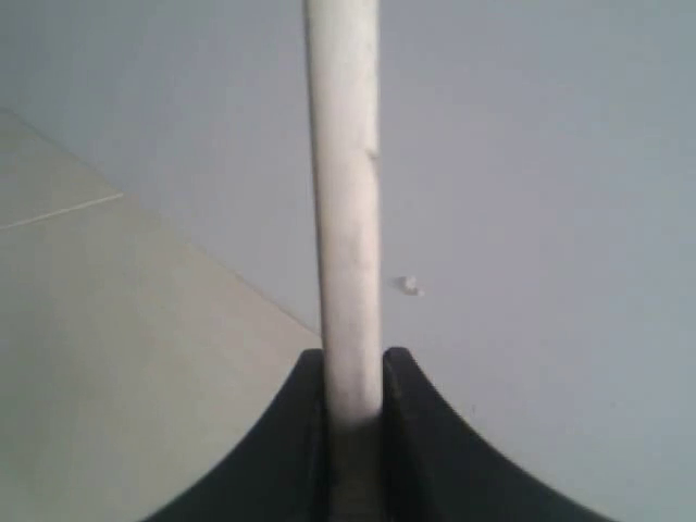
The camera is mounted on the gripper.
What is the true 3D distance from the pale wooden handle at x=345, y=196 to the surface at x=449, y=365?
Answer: approx. 41.2 cm
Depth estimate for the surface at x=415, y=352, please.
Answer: approx. 49.1 cm
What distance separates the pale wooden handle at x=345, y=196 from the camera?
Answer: approx. 8.1 cm
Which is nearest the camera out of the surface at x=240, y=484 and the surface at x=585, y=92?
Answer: the surface at x=240, y=484
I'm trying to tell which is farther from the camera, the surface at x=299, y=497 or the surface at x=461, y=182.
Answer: the surface at x=461, y=182
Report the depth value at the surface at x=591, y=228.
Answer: approx. 34.3 cm
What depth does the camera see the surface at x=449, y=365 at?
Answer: approx. 46.6 cm
